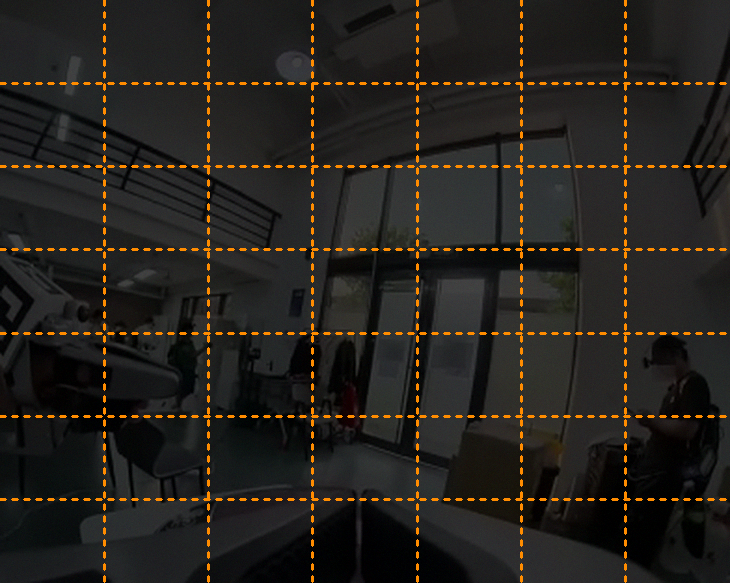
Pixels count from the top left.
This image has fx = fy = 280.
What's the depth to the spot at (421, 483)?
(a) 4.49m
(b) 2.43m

(b) 2.43m

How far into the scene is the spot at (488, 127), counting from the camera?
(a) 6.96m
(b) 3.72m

(b) 3.72m

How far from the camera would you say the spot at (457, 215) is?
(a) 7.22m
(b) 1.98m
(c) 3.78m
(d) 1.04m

(c) 3.78m

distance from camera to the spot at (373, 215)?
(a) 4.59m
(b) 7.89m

(a) 4.59m

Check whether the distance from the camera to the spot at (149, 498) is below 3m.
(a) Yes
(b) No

(a) Yes

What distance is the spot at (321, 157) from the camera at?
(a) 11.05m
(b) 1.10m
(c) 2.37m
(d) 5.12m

(d) 5.12m

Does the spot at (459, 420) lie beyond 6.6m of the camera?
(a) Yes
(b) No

(b) No

